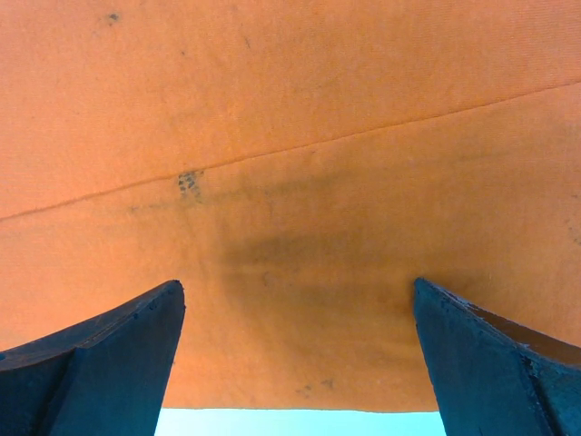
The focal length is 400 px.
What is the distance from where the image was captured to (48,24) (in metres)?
0.15

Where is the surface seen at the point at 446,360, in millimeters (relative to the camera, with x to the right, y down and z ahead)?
(45, 41, 112)

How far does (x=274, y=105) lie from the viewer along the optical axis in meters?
0.14

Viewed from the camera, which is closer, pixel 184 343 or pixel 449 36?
pixel 449 36

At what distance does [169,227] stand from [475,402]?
0.13 metres

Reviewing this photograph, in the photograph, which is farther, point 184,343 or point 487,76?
point 184,343

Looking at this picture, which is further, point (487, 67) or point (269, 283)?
point (269, 283)

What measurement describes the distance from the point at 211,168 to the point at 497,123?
0.335ft

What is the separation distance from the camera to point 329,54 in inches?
5.09

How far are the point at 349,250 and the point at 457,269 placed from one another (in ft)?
0.13

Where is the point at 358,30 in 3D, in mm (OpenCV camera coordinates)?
(21, -59, 124)

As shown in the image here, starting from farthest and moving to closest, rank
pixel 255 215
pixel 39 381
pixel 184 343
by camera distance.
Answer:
pixel 184 343 > pixel 255 215 > pixel 39 381

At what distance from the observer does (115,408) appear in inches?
3.68

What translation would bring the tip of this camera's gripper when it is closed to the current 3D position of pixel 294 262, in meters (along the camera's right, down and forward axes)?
(-0.001, -0.010, 0.012)

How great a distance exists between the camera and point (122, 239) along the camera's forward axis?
180 millimetres

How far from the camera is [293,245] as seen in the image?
0.16 metres

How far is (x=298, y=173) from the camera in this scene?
146mm

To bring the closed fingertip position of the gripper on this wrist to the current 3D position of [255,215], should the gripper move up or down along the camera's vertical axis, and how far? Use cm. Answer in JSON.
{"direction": "up", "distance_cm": 2.9}

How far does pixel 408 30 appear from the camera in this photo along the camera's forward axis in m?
0.12

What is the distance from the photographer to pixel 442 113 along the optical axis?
12.6cm

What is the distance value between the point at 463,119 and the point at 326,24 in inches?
2.10

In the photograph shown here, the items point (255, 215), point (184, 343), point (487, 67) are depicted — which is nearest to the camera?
point (487, 67)

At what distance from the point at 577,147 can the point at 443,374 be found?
0.08 m

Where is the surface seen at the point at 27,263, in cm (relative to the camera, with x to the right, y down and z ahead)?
(-13.4, 2.3, 20.3)

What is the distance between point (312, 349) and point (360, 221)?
64mm

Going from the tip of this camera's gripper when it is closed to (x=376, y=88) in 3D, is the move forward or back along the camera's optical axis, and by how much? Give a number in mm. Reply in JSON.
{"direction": "back", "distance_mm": 19}

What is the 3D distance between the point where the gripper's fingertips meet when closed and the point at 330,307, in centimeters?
2.1
